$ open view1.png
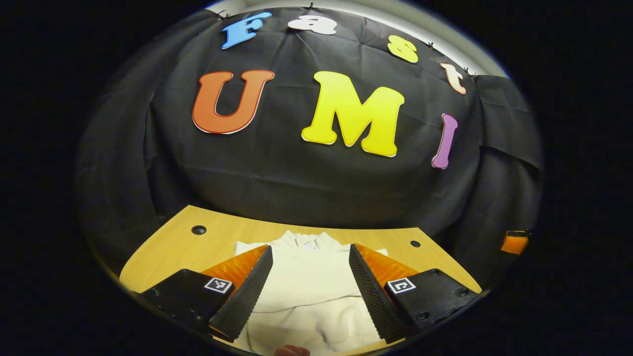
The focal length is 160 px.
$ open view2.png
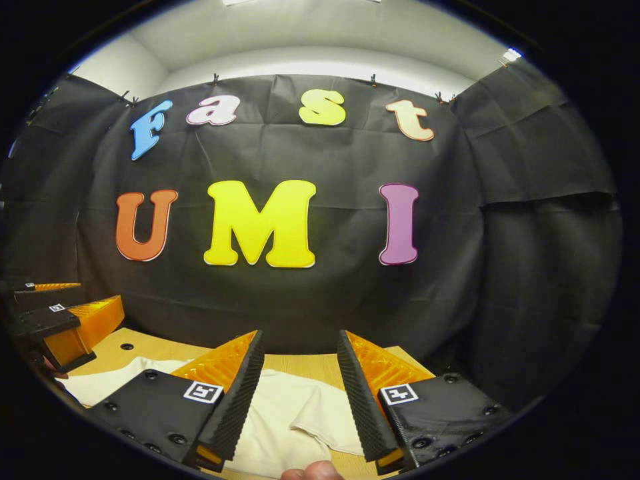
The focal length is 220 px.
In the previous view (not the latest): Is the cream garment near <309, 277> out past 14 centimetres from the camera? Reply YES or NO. YES
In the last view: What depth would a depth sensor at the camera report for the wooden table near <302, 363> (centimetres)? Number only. 57.3
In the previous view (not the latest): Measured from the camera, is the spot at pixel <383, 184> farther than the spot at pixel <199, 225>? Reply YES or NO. YES
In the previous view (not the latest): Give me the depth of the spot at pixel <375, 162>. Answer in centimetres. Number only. 50.7
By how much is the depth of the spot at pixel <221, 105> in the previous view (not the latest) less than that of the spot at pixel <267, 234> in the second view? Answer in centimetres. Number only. 22.6
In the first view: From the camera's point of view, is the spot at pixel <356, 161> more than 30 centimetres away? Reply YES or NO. YES
